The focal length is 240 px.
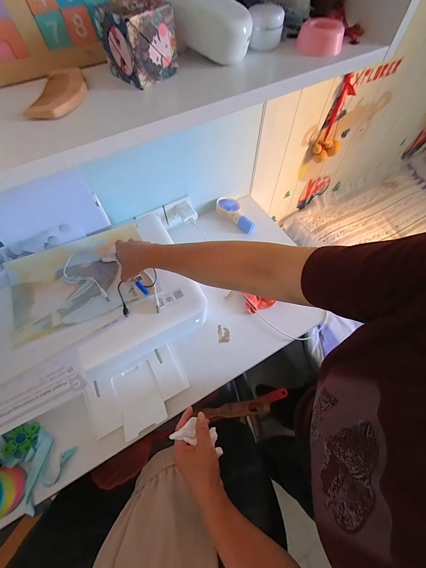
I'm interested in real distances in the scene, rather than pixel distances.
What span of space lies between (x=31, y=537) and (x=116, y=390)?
0.254 metres

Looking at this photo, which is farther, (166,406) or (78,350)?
(166,406)

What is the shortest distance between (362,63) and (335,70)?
0.188 ft

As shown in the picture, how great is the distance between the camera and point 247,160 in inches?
31.94

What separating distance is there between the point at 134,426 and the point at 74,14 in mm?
665

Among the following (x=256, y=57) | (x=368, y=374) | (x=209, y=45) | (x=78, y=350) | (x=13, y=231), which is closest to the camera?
(x=368, y=374)

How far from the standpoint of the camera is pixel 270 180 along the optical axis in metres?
0.900

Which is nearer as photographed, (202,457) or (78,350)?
(202,457)

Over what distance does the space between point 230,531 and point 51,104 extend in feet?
1.846

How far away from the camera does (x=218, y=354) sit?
2.034 feet

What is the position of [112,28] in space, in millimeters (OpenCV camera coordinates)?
(-108, -274, 260)

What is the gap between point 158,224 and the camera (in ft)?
2.026

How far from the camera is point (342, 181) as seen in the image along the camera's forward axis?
1.309m

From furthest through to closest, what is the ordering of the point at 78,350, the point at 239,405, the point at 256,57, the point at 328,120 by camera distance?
the point at 328,120
the point at 239,405
the point at 78,350
the point at 256,57

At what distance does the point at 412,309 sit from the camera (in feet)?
0.696

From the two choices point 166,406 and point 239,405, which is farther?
point 239,405

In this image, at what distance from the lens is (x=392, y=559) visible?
7.42 inches

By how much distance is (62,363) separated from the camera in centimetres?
45.0

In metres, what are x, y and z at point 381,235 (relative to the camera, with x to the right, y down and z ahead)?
(0.786, -0.226, 1.134)

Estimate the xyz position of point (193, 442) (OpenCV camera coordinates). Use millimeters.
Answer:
(-32, 261, 401)

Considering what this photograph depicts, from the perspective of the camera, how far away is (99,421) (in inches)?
21.03

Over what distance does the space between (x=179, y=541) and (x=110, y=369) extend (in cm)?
35.2

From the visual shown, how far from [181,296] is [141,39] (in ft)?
1.267
